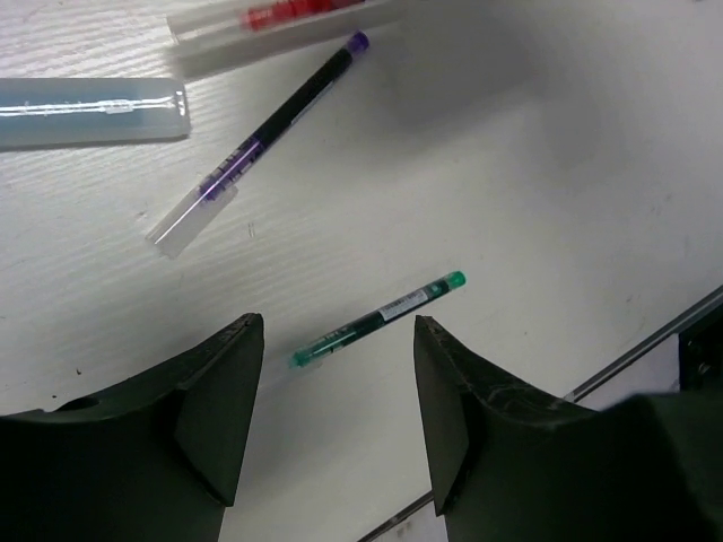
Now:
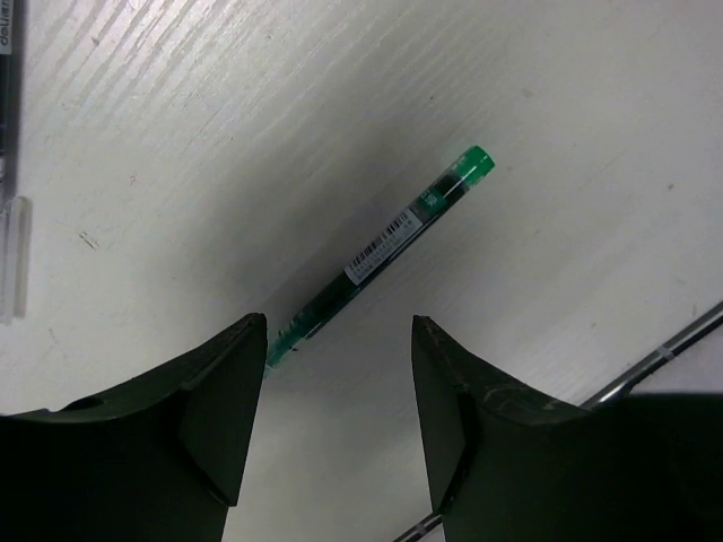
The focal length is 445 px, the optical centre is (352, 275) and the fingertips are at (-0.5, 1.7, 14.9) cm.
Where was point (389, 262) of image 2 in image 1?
[406, 313]
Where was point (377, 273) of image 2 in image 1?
[398, 317]
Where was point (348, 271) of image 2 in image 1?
[381, 311]
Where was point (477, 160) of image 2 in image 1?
[458, 277]
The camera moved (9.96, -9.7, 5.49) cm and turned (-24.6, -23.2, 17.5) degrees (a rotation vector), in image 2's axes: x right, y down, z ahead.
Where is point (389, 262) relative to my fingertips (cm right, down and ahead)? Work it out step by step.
Same point in image 1: (406, 313)
Lens distortion: small
With the camera's turn undone = (406, 313) rotated by (24.6, 23.2, -17.5) degrees = (600, 50)
Parallax in y = 50 − 262 = -212 px
Pixels from centre = 50 − 275 = -225 px
Depth = (focal length × move down − pixels from centre × move ahead) / parallax = (445 × (-9.7) − (-225) × 5.49) / (-212) = (-4316.5 − (-1235.25)) / (-212) = -3081.25 / (-212) = 14.5 cm
Right of the camera = (x − centre x) × depth / focal length = (389 − 352) × 14.5 / 445 = 1.2 cm
Down from the camera = (y − centre y) × depth / focal length = (262 − 275) × 14.5 / 445 = -0.4 cm
From the fingertips = (right, down, depth) − fingertips = (1.2, -0.4, 14.5) − (-0.5, 1.7, 14.9) = (1.7, -2.1, -0.4) cm
If I closed now, would that point be between the fingertips? maybe
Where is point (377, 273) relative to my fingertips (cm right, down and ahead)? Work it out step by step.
Same point in image 1: (398, 317)
Lens distortion: small
With the camera's turn undone = (398, 317) rotated by (24.6, 23.2, -17.5) degrees = (590, 59)
Parallax in y = 59 − 273 = -214 px
Pixels from centre = 59 − 275 = -216 px
Depth = (focal length × move down − pixels from centre × move ahead) / parallax = (445 × (-9.7) − (-216) × 5.49) / (-214) = (-4316.5 − (-1185.84)) / (-214) = -3130.66 / (-214) = 14.6 cm
Right of the camera = (x − centre x) × depth / focal length = (377 − 352) × 14.6 / 445 = 0.8 cm
Down from the camera = (y − centre y) × depth / focal length = (273 − 275) × 14.6 / 445 = -0.1 cm
From the fingertips = (right, down, depth) − fingertips = (0.8, -0.1, 14.6) − (-0.5, 1.7, 14.9) = (1.3, -1.8, -0.3) cm
If I closed now, would that point be between the fingertips? maybe
